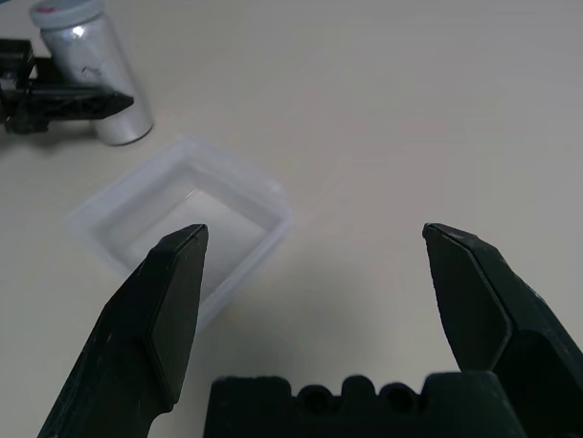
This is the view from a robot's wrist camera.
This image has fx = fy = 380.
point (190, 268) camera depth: 10.8 centimetres
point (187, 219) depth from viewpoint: 28.6 centimetres
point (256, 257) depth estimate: 25.4 centimetres
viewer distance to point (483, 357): 8.6 centimetres
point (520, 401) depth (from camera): 7.9 centimetres
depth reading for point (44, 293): 25.3 centimetres
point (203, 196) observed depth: 30.1 centimetres
